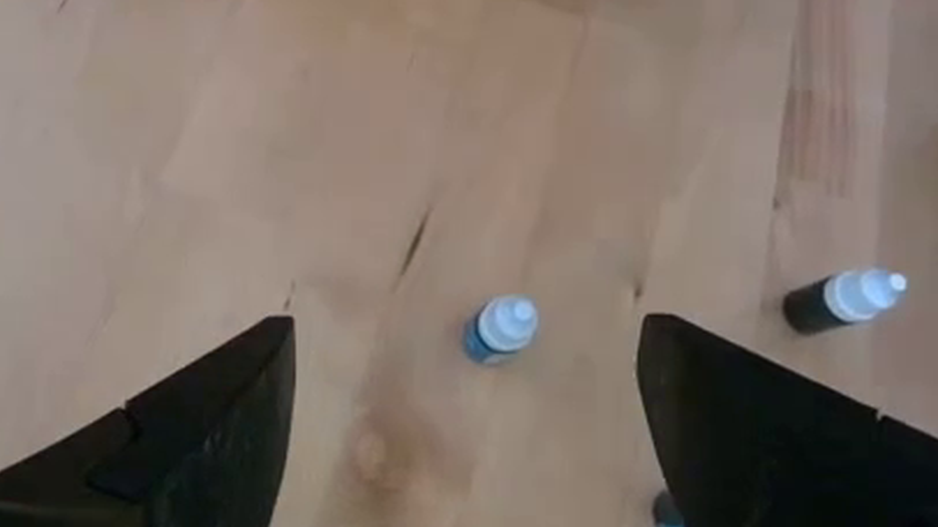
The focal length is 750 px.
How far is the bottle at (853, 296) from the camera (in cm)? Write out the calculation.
Physical size ≈ 4.7 cm
Edges: (784, 313), (905, 284)
Size in pixels = √((905 - 784)² + (313 - 284)²) = 124 px
Distance = focal length × physical size / size in pixels = 750 × 4.7 / 124 = 28.4 cm
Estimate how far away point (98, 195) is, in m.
0.274
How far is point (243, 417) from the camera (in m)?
0.085
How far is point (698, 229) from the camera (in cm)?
30.1
